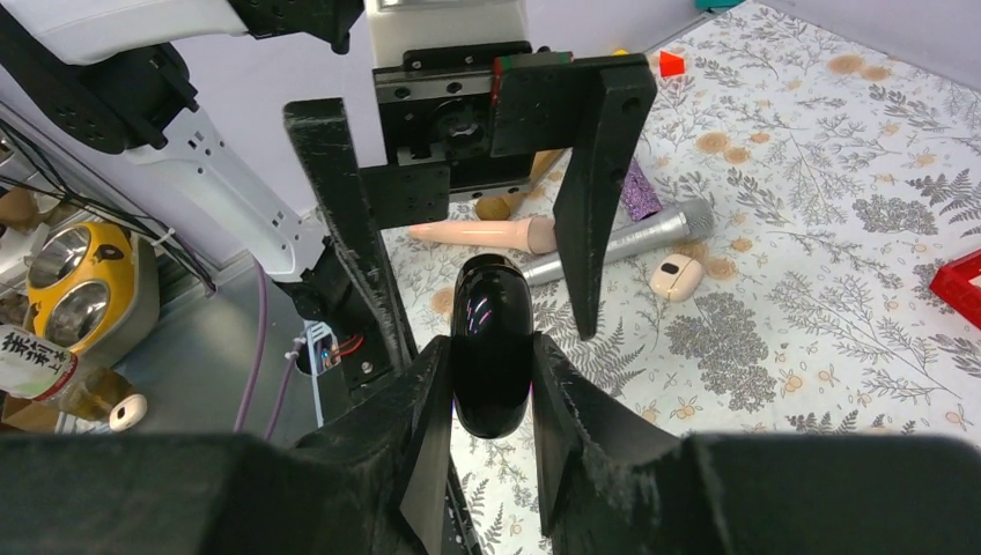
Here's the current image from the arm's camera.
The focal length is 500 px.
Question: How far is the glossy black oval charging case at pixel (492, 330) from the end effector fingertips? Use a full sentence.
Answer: The gap between the jaw tips and the glossy black oval charging case is about 0.7 in.

